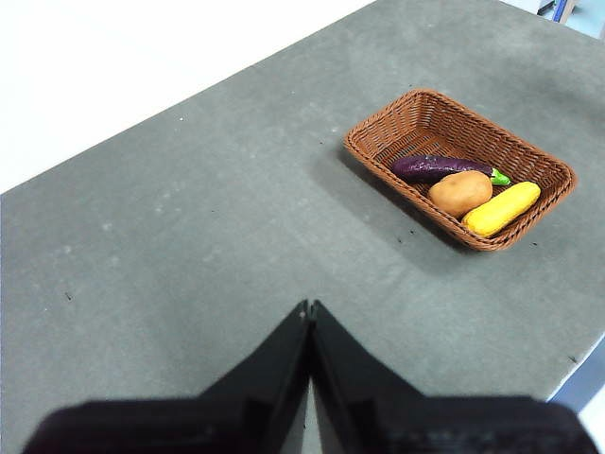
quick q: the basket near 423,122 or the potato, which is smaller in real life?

The potato

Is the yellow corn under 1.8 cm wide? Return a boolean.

False

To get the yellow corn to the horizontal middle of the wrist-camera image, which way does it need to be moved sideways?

Left

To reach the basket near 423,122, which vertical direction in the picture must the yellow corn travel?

Up

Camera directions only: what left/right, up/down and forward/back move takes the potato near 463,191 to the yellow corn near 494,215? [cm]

3.2 cm right, 3.3 cm down, 2.4 cm back

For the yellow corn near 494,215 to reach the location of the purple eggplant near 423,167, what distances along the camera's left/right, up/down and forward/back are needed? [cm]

7.3 cm left, 7.2 cm up, 7.5 cm forward

